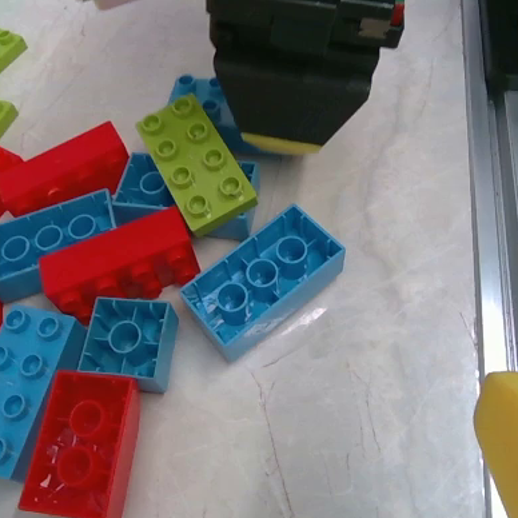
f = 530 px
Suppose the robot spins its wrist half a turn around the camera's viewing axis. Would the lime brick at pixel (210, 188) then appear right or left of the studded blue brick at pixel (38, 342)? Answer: Left
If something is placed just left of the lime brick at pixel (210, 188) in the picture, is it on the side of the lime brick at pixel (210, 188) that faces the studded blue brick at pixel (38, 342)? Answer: Yes
